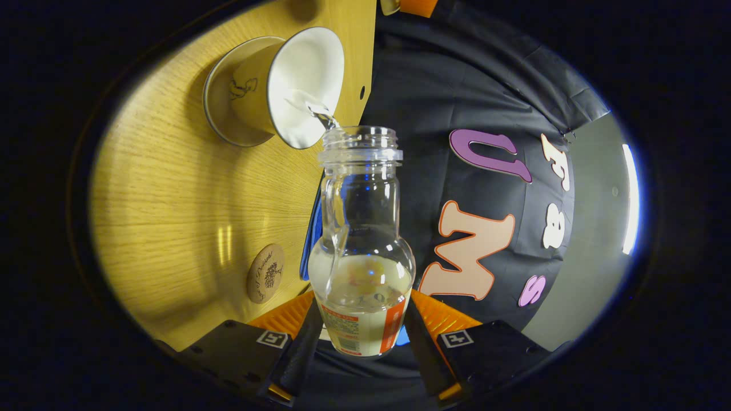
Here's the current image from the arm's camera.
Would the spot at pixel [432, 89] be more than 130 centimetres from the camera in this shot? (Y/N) N
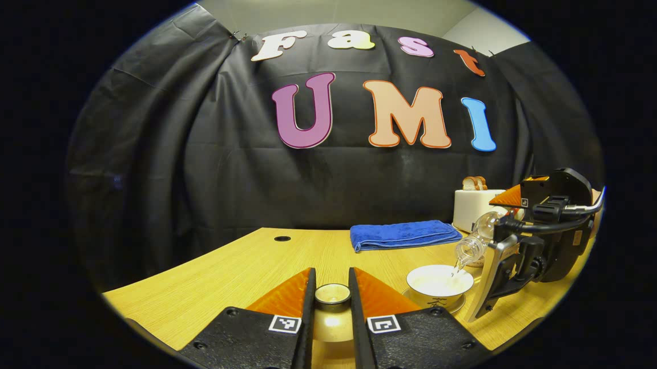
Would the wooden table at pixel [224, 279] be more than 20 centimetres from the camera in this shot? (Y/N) Y
